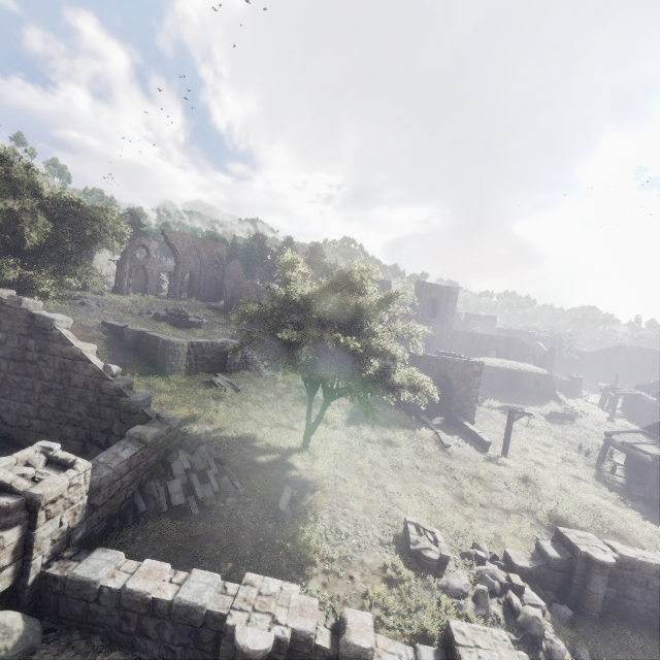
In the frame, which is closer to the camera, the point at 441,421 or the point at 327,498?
the point at 327,498

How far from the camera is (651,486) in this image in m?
20.7

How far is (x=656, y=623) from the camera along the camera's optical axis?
10.9 m

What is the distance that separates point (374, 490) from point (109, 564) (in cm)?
1054

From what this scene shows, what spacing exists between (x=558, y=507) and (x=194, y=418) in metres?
18.7

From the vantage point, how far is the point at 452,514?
46.2 ft

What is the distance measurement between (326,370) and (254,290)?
33.8m

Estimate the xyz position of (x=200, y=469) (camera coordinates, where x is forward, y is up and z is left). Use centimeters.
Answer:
(1233, -522, 483)

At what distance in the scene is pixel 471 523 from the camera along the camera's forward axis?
14.2m

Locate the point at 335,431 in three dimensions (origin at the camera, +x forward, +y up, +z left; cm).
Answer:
(1950, -600, -34)

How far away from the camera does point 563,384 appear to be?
4769cm

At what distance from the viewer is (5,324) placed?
39.1ft

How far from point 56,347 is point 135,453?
17.5 feet

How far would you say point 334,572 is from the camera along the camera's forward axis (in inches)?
391

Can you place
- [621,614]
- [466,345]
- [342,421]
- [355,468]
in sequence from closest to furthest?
1. [621,614]
2. [355,468]
3. [342,421]
4. [466,345]

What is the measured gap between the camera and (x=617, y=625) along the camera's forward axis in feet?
34.6

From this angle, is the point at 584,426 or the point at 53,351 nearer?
the point at 53,351

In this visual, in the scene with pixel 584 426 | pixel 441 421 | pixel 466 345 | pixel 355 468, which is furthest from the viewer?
pixel 466 345

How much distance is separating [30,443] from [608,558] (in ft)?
64.6

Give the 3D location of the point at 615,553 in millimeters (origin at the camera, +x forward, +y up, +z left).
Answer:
(10938, -7400, -9451)

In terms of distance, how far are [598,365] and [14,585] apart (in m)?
80.5

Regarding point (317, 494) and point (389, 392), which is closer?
point (317, 494)

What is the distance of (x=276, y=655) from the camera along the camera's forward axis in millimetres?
6305
